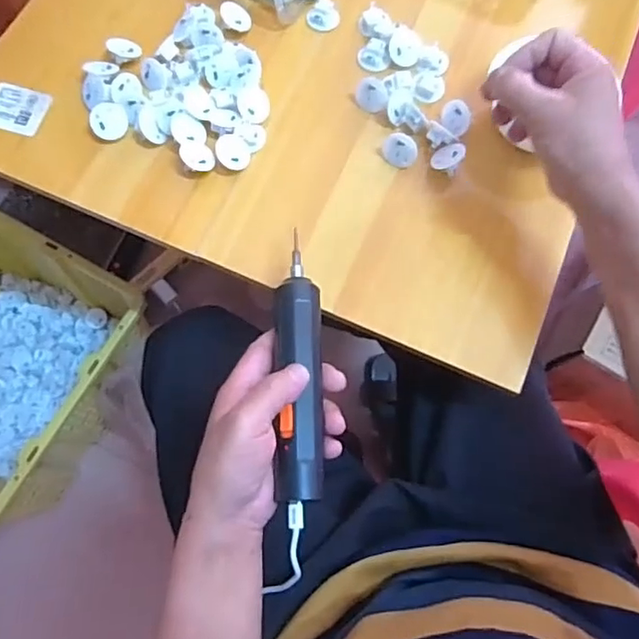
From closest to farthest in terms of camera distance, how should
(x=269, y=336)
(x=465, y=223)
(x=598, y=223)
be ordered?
(x=598, y=223), (x=269, y=336), (x=465, y=223)

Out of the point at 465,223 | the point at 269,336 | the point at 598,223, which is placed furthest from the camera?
the point at 465,223

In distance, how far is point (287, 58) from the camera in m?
0.557

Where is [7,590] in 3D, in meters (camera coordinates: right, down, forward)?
(-0.470, 0.406, 0.866)

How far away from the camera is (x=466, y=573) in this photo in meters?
0.478

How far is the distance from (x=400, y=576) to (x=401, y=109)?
413 mm

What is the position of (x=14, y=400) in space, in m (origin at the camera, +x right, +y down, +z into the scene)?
(-0.465, 0.121, 0.861)

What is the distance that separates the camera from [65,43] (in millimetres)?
562

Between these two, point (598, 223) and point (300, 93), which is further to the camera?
point (300, 93)

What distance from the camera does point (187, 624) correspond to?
0.353 metres

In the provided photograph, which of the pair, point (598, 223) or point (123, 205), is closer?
point (598, 223)

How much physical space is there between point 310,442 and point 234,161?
0.265 m

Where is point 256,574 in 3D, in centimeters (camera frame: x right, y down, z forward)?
(-4.1, 16.7, 37.9)

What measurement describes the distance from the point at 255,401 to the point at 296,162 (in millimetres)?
257

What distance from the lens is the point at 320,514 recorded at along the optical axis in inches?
19.63

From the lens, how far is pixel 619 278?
1.258 ft

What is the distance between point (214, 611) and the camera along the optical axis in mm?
356

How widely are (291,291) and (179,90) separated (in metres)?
0.246

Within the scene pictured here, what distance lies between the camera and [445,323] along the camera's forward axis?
0.487 meters

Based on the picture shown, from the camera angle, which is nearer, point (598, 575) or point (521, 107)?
point (521, 107)

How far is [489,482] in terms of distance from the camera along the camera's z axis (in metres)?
0.520

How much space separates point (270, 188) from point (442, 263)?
6.73 inches

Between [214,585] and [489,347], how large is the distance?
28.2 centimetres
